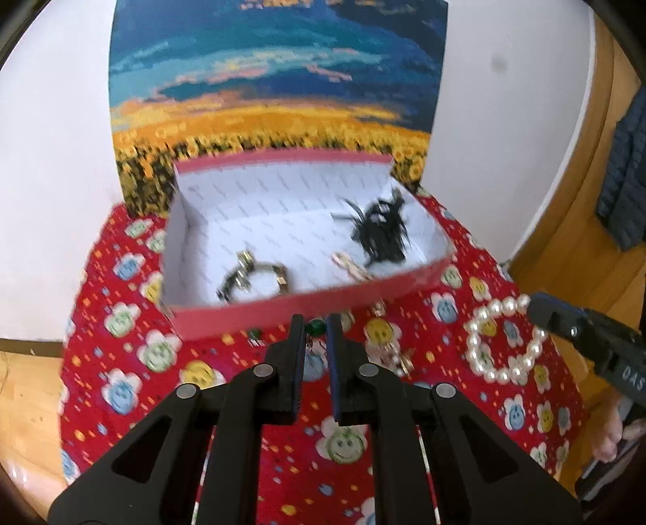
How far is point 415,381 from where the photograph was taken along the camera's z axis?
186 millimetres

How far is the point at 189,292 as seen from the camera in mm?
221

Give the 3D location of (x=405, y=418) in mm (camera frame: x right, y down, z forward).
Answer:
(26, 45, 57)

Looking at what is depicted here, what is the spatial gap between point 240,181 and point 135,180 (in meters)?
0.162

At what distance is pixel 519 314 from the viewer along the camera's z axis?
24.7cm

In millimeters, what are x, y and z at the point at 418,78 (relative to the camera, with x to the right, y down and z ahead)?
(165, -289, 296)

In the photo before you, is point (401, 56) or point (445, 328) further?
point (401, 56)

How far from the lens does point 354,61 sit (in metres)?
0.263

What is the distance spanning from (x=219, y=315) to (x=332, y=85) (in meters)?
0.313

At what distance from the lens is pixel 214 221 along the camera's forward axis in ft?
0.995

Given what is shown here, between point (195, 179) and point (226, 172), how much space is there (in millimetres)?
37

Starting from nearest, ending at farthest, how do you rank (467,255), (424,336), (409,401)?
1. (409,401)
2. (424,336)
3. (467,255)

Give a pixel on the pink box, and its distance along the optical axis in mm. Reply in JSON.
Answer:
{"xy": [283, 313], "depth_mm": 197}

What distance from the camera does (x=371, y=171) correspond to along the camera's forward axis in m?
0.319

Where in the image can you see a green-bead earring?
(315, 328)

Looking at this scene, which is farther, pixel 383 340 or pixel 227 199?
pixel 227 199

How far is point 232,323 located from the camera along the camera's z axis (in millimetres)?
187

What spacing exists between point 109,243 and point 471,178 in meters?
0.768

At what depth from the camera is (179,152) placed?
273 millimetres
